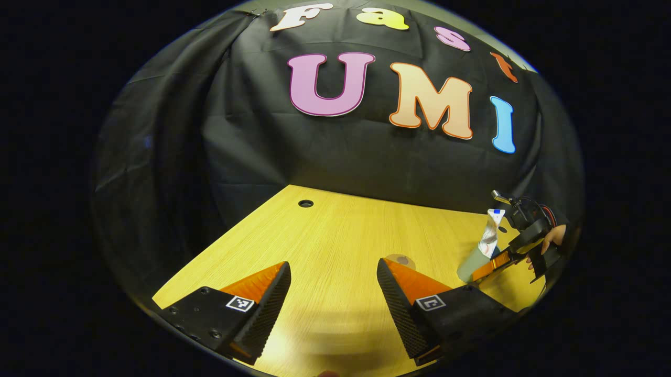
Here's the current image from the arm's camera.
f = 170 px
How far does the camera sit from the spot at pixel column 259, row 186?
0.684 metres
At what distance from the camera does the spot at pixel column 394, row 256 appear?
0.370 metres
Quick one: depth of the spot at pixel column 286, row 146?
0.608 metres
